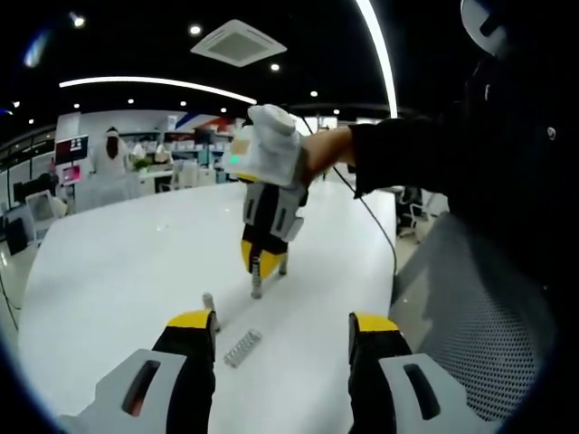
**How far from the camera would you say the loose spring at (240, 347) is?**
7.0 in

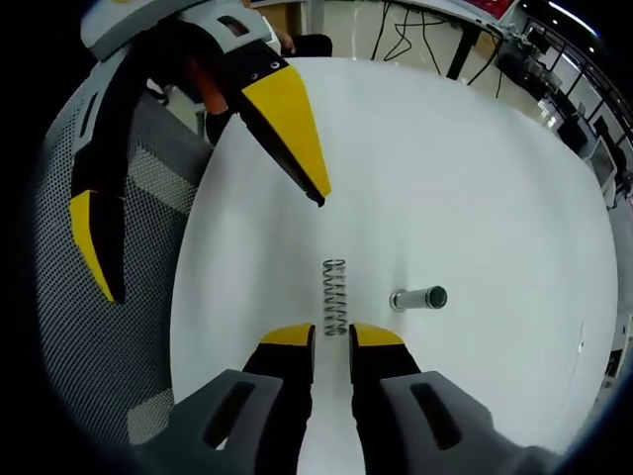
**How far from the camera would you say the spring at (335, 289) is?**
5.6 in

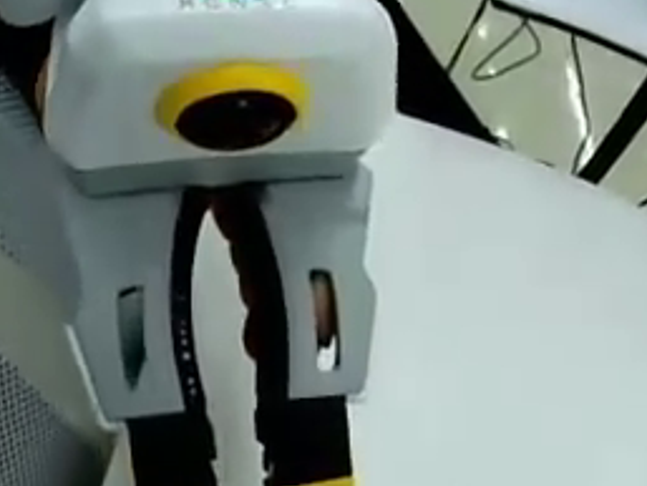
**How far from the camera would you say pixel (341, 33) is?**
3.5 in

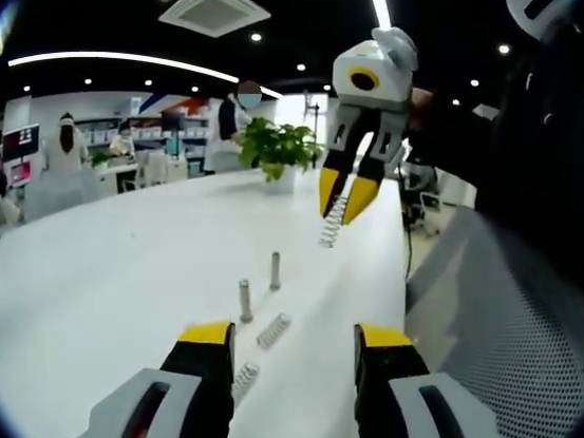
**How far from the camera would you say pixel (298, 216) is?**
26.8 in

